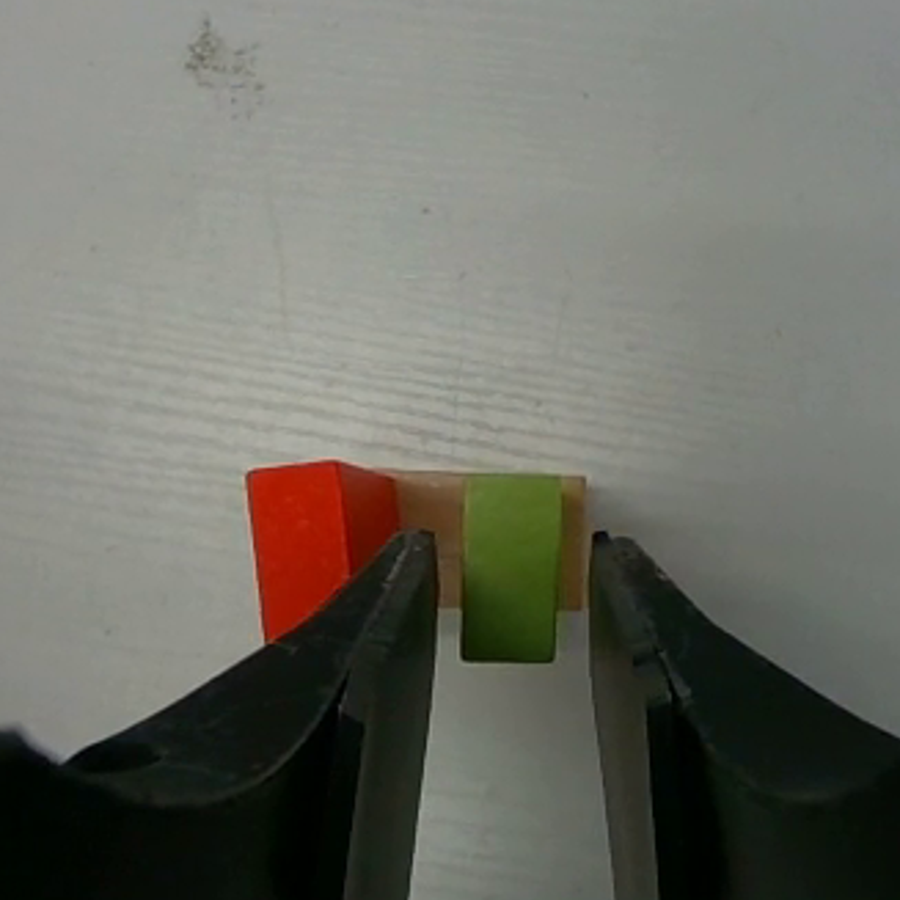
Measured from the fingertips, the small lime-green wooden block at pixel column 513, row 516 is 0.3 inches away.
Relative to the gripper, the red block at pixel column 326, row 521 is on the left.
